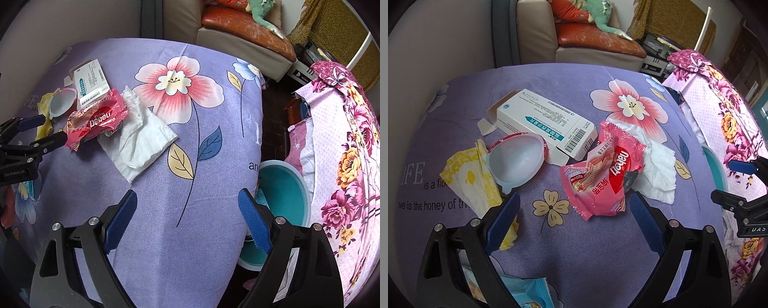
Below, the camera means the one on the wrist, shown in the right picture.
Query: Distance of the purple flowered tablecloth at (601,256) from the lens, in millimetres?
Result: 130 mm
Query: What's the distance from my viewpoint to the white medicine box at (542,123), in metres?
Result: 0.177 m
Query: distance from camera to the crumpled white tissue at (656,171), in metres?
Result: 0.177 m
